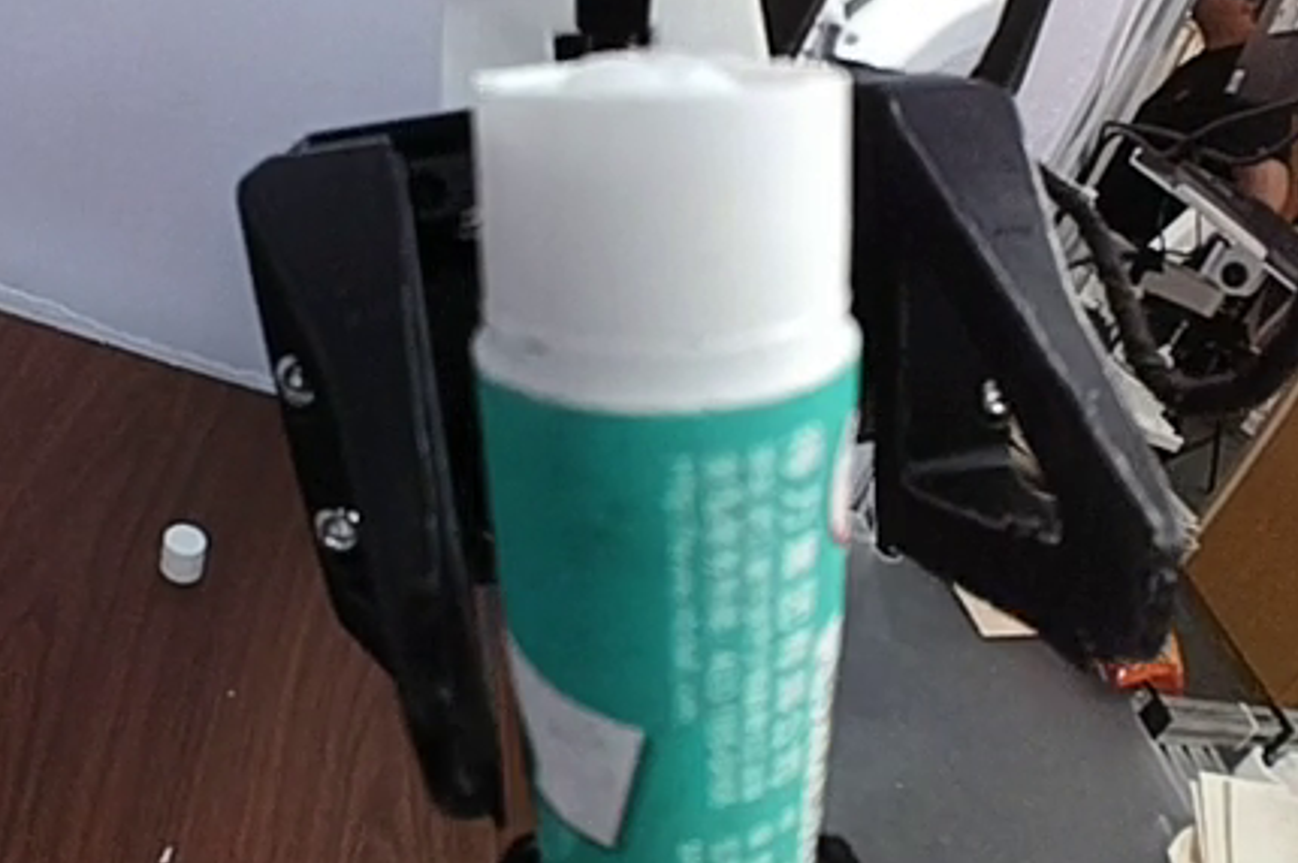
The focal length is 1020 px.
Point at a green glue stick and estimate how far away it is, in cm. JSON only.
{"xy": [671, 342], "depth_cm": 5.0}
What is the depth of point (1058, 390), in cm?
9.0
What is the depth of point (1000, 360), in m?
0.100
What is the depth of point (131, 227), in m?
0.660
